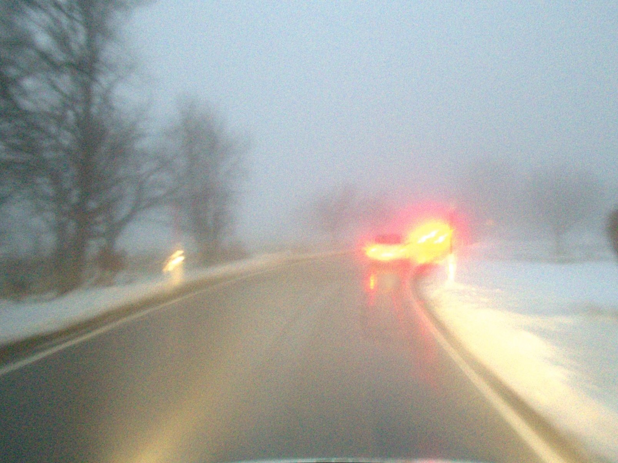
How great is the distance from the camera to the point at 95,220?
15.6m

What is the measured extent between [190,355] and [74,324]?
10.9ft

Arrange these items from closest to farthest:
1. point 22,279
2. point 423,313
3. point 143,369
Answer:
1. point 143,369
2. point 423,313
3. point 22,279

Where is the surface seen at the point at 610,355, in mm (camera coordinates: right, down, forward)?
(3485, 1376, 7103)

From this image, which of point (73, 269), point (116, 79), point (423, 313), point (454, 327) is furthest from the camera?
point (73, 269)

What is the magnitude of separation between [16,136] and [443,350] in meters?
8.53

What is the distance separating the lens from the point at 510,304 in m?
11.8

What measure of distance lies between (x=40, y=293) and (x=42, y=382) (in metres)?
11.4

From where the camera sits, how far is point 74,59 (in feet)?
36.7

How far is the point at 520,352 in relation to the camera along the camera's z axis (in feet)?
24.1

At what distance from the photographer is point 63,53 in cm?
1108

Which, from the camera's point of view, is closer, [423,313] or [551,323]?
[551,323]

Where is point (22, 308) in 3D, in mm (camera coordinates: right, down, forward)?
(-6314, 1622, 14034)

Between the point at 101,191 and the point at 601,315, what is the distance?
47.8 ft

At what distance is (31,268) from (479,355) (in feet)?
46.6

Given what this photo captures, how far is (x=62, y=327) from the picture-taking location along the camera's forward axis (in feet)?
32.1

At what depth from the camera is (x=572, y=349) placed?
7.28 m

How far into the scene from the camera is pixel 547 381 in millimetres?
6218

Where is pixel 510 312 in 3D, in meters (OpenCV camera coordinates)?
(3.23, 1.24, 9.90)

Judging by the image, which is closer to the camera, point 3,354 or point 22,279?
point 3,354

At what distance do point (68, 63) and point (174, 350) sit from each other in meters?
5.83

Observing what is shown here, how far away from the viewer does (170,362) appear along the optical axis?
713cm

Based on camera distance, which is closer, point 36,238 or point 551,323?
point 551,323
